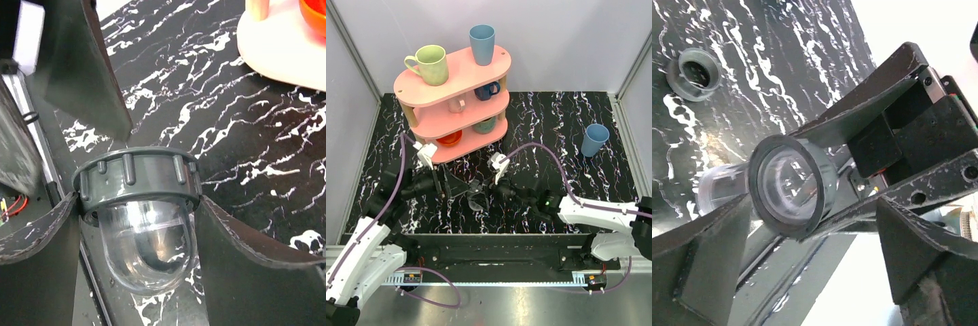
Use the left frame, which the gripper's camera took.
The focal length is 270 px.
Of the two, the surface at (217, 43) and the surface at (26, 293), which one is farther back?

That would be the surface at (217, 43).

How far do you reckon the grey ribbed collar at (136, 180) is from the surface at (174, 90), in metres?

Roughly 0.320 meters in a straight line.

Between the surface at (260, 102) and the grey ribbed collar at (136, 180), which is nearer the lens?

The grey ribbed collar at (136, 180) is the nearer one.

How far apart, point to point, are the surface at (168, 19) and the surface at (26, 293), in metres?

They're about 0.513 meters apart.

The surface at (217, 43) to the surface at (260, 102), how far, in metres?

Roughly 0.135 meters.

